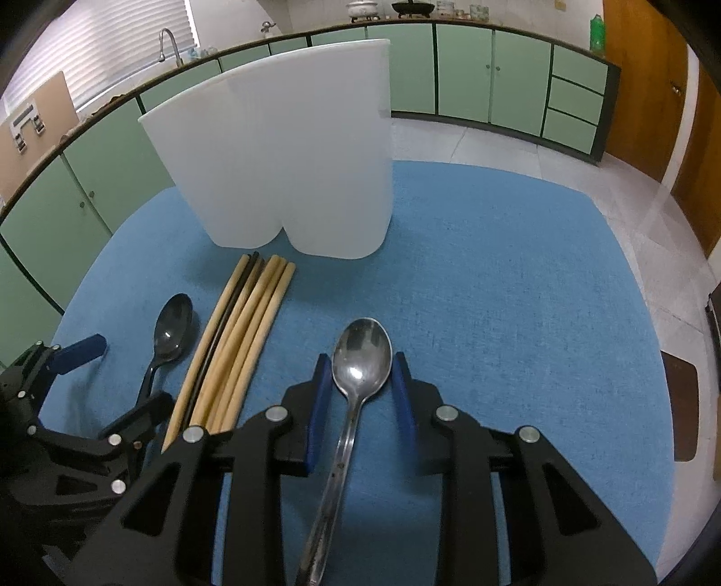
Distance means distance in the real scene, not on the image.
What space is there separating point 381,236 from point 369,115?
85mm

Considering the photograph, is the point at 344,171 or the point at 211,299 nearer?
the point at 344,171

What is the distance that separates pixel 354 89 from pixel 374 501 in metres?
0.173

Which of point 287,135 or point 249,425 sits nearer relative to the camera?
point 249,425

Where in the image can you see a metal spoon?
(358,360)

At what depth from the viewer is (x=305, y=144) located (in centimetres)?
10.9

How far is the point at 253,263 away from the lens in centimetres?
18.0

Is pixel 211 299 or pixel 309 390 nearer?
pixel 309 390

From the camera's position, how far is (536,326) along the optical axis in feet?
0.449

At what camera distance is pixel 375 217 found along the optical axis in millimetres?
154

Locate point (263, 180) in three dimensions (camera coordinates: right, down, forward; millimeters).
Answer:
(-58, -68, 148)

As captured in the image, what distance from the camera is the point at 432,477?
10.1cm

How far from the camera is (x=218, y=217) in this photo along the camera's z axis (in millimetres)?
171

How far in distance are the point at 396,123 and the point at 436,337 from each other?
1898mm

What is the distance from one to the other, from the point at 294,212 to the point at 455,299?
10.7 cm

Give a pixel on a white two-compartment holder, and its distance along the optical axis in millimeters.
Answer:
(288, 166), 123 millimeters

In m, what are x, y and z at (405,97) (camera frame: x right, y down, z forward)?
(0.305, -1.376, 1.544)

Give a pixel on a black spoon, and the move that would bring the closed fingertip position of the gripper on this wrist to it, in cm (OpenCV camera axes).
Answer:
[168,333], offset (-12.4, -1.2, 1.5)

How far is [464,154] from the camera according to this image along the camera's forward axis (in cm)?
125.6

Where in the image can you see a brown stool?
[680, 405]

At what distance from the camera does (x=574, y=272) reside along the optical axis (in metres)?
0.155
